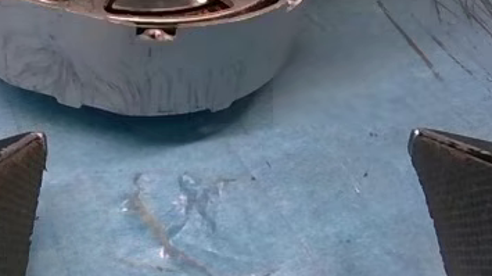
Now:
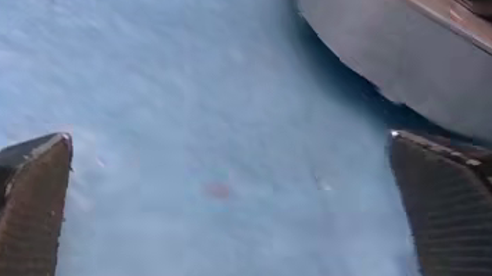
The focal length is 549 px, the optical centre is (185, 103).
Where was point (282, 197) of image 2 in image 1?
out of view
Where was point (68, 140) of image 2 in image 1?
on the gripper
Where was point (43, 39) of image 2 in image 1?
out of view
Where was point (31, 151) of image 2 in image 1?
on the gripper
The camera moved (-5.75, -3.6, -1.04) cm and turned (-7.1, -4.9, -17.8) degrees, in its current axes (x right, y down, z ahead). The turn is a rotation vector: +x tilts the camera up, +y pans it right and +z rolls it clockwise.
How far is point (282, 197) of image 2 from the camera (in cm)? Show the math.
Same point in image 1: out of view, so can't triangulate
Estimated depth ≈ 13.3 cm
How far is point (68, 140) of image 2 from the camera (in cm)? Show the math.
Same point in image 1: it moves with the camera, so can't triangulate
Estimated depth ≈ 11.2 cm
